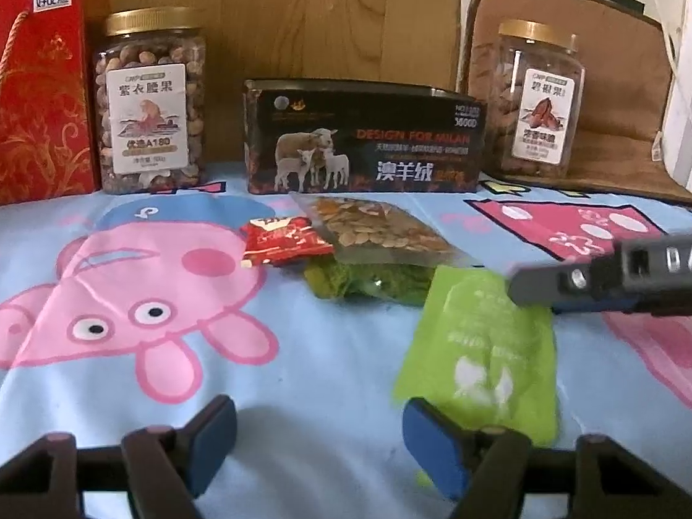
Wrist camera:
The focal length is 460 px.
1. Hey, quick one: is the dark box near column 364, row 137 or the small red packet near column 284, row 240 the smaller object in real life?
the small red packet
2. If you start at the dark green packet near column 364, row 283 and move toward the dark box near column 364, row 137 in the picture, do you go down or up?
up
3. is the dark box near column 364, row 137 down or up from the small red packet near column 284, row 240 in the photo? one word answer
up
